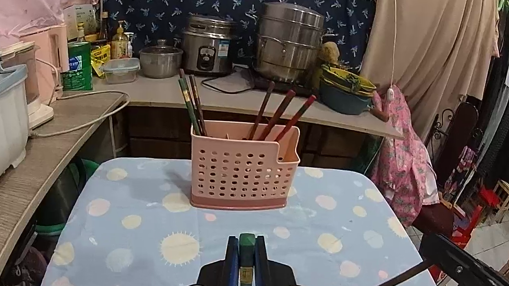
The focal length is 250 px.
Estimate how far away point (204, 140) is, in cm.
37.6
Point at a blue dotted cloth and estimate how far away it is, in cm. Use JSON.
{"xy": [133, 243], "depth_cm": 36.2}
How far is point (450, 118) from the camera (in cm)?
113.7
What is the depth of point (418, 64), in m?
1.047
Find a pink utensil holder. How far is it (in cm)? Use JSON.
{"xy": [235, 173], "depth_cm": 41.9}
